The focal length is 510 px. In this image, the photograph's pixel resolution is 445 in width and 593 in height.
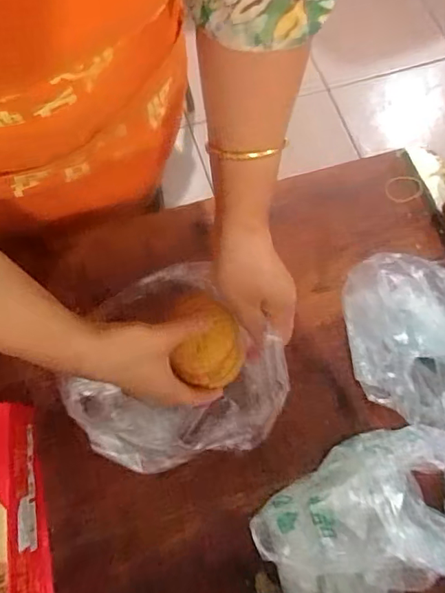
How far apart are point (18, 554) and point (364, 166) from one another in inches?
21.36

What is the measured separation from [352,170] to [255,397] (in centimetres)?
30.5

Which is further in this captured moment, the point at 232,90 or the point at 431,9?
the point at 431,9

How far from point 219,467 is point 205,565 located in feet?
0.279

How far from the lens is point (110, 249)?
0.579 meters

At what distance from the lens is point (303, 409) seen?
55.4 cm

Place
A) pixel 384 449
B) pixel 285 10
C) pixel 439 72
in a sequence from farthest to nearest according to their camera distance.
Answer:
pixel 439 72
pixel 384 449
pixel 285 10

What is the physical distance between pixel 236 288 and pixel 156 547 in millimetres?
263

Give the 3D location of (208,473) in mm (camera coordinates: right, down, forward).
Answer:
(-17, 174, 537)

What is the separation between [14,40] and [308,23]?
0.223m

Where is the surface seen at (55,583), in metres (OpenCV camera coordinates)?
(-0.152, 0.255, 0.478)

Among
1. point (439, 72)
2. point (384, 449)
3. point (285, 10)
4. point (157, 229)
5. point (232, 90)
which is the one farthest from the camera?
point (439, 72)

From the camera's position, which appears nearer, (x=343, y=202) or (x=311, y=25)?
(x=311, y=25)

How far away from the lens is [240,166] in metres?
0.395

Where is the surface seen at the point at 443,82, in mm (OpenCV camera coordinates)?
(621, -614, 1472)

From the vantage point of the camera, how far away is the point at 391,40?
157.7cm

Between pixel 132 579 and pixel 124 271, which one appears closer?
pixel 132 579

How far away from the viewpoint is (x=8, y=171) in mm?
411

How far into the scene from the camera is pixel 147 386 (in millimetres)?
453

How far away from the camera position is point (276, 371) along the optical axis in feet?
1.518

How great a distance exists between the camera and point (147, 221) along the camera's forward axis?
59.9 cm

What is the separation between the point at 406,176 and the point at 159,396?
1.300ft

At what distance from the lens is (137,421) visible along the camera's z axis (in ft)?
1.404
